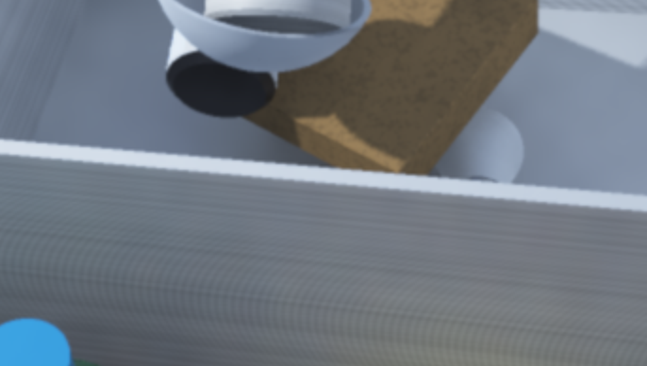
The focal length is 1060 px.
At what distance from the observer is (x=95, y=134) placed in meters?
0.587

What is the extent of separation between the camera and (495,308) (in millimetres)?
389

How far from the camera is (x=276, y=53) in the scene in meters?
0.431

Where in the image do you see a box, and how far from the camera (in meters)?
(404, 66), 0.526 meters

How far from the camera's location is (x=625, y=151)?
1.911 feet
